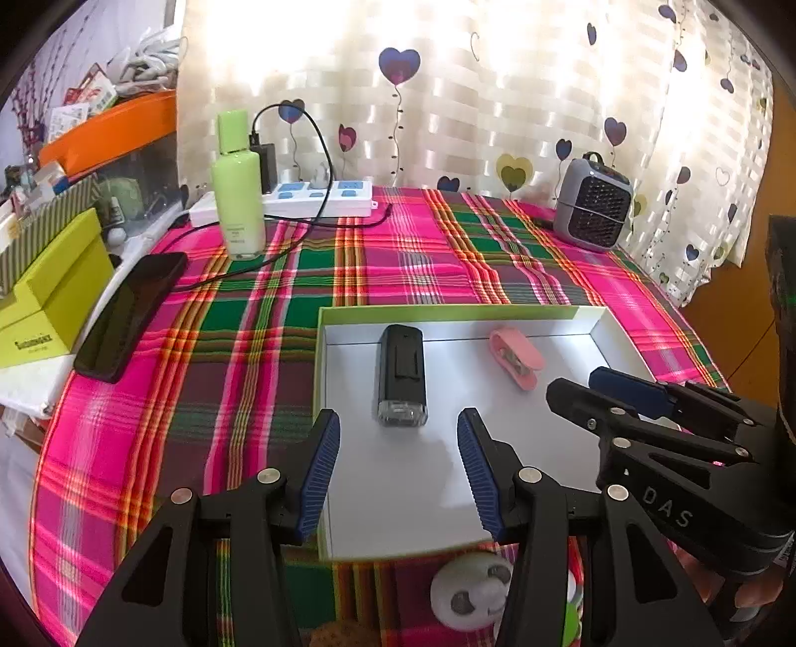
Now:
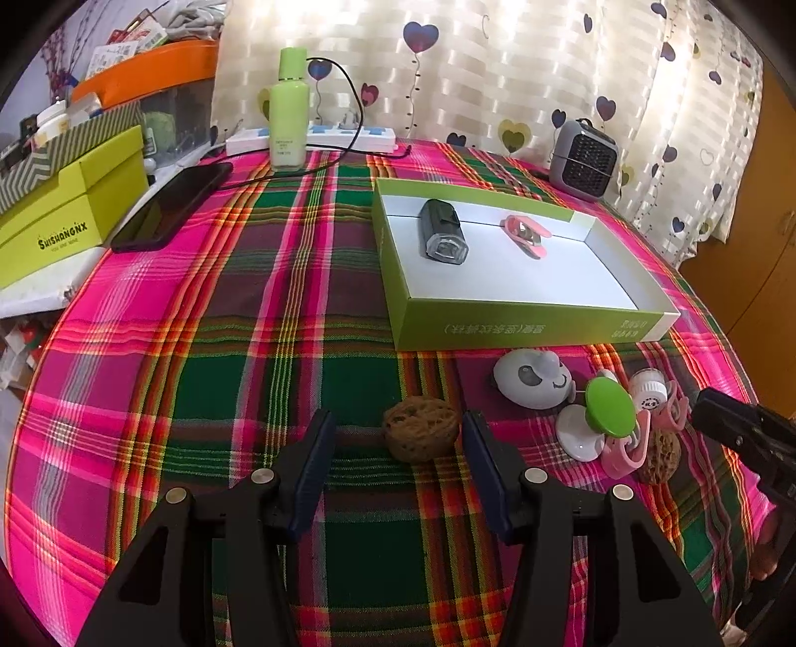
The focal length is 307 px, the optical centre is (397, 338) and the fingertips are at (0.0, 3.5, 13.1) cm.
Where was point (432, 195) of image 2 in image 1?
[394, 319]
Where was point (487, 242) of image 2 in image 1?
[464, 370]
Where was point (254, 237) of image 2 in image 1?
[197, 382]
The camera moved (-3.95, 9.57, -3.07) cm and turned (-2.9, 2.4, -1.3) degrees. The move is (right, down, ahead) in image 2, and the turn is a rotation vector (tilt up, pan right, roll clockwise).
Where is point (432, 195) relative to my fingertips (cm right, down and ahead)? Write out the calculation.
Same point in image 1: (394, 319)
Lens distortion: too large to triangulate
Depth by eye ~ 23.5 cm
Right of the camera ~ 2.9 cm
Down from the camera ~ -11.9 cm
From the fingertips = (right, down, depth) - fingertips = (2.9, -11.9, 23.5) - (0.0, 3.5, 13.1) = (2.9, -15.4, 10.4) cm
Is that point where the fingertips would close? no
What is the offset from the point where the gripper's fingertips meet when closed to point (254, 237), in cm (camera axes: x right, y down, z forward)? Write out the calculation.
Same point in image 1: (197, 382)
Lens distortion: too large to triangulate
Depth by eye ~ 20.8 cm
Right of the camera ~ -10.9 cm
Down from the camera ~ -7.8 cm
From the fingertips = (right, down, depth) - fingertips = (-10.9, -7.8, 20.8) - (0.0, 3.5, 13.1) = (-10.9, -11.3, 7.7) cm
Is that point where the fingertips would close? no
